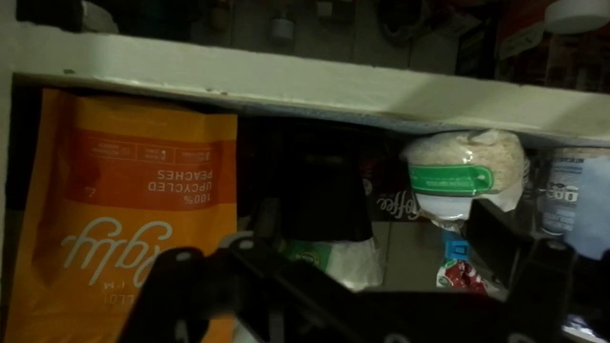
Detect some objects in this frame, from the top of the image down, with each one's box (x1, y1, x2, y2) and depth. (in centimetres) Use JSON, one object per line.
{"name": "orange pouch", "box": [5, 90, 237, 343], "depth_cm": 20.0}
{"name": "white plastic bag", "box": [401, 130, 525, 221], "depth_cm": 22.0}
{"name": "blue container", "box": [540, 148, 610, 260], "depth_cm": 25.9}

